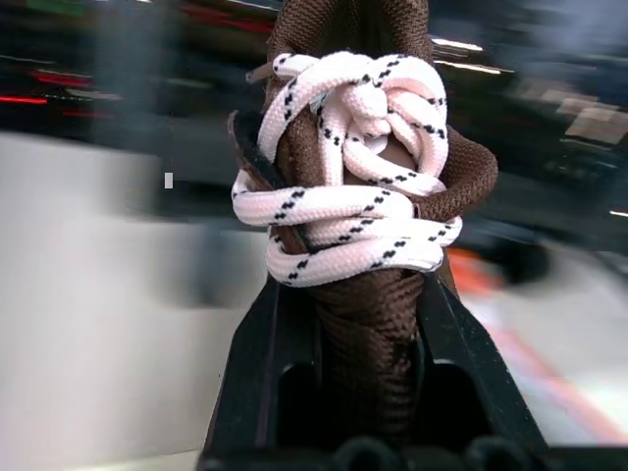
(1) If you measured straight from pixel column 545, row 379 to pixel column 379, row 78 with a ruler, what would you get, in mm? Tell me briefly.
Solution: About 477 mm, straight-line.
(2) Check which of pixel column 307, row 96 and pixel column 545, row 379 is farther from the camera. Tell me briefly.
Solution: Pixel column 545, row 379 sits farther back.
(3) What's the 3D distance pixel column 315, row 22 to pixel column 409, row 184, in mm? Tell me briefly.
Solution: roughly 41 mm
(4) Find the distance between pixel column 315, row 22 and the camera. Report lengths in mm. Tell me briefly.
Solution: That's 80 mm.
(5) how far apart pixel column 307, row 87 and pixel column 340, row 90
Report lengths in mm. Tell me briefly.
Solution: It comes to 7 mm.
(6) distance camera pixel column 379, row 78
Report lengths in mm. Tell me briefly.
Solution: Somewhere near 67 mm.
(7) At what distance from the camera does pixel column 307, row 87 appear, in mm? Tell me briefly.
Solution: Roughly 64 mm.
